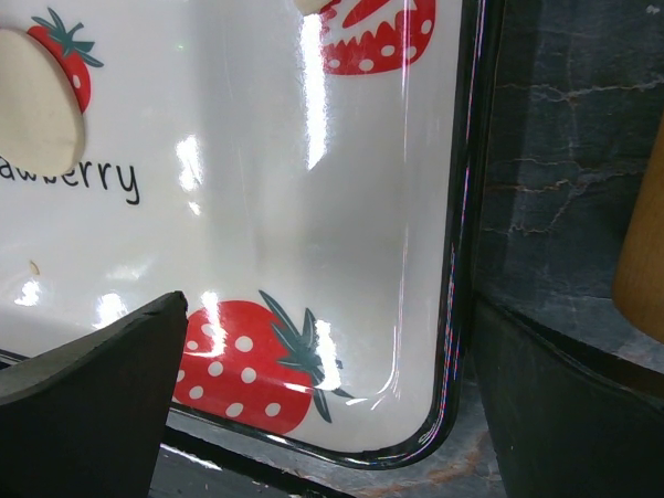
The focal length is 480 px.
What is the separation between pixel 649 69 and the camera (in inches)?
4.26

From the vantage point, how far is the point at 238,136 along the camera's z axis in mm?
153

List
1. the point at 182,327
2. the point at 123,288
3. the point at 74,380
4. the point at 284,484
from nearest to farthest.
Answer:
the point at 74,380 < the point at 182,327 < the point at 123,288 < the point at 284,484

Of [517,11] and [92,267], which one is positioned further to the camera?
[92,267]

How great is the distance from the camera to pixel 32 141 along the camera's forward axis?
187 mm

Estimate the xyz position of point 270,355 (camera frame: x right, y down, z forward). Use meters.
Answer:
(-0.025, 0.043, 0.192)

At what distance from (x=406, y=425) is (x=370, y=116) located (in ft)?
0.371

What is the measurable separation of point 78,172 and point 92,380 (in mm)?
124

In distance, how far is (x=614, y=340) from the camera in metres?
0.140

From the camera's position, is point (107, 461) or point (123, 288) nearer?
point (107, 461)

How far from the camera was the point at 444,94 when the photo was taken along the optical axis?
4.88 inches

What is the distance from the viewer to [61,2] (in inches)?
6.11

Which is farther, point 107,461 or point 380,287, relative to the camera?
point 380,287

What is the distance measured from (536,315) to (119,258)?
0.163 m

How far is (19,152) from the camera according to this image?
192mm

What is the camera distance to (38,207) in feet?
0.678

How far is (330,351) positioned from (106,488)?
0.095 metres

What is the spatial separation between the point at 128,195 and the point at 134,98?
39 millimetres

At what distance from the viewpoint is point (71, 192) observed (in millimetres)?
194

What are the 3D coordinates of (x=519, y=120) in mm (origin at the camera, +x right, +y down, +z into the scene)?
(49, -33, 123)

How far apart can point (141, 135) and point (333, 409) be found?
0.413 ft

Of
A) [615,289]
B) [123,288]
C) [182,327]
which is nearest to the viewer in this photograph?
[615,289]

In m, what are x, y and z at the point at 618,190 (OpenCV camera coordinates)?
(0.073, -0.015, 0.121)
